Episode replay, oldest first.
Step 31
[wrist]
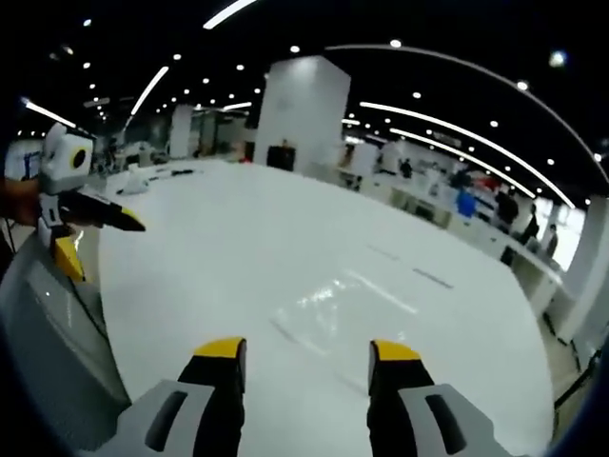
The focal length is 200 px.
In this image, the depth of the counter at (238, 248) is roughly forty-one centimetres.
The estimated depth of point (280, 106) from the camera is two hundred forty-nine centimetres.
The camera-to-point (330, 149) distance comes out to two hundred sixty centimetres.
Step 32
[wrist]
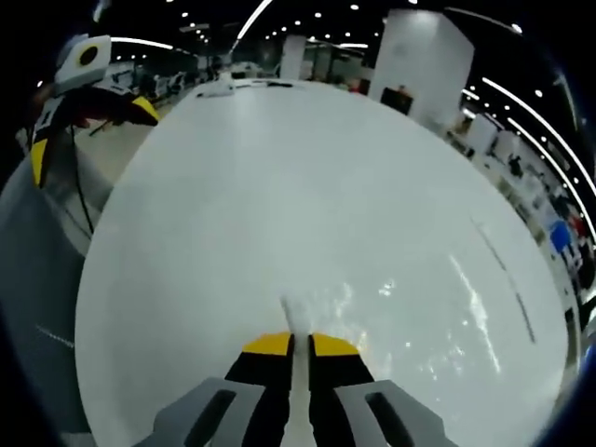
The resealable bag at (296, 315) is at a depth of fourteen centimetres.
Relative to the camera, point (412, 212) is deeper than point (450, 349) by eleven centimetres.
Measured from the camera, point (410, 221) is twenty-two centimetres away.
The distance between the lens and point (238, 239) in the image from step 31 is forty-four centimetres.
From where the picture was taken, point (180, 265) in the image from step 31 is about thirty-two centimetres away.
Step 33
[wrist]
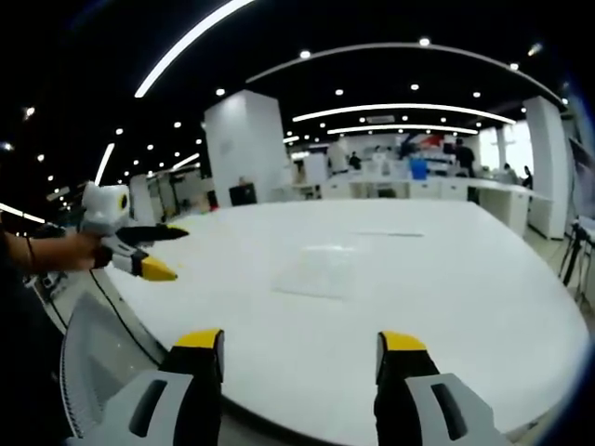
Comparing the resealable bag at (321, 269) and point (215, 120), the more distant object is point (215, 120).
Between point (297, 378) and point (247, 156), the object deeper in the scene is point (247, 156).
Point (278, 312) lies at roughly thirty-three centimetres from the camera.
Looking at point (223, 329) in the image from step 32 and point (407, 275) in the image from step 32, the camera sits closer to point (223, 329) in the image from step 32.
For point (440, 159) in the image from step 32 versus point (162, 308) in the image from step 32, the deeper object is point (440, 159) in the image from step 32.
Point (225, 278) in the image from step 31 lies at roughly thirty-two centimetres from the camera.
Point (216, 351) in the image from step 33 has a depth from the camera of eight centimetres.
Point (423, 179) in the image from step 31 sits one hundred ninety-nine centimetres from the camera.
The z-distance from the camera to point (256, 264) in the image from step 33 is fifty-three centimetres.
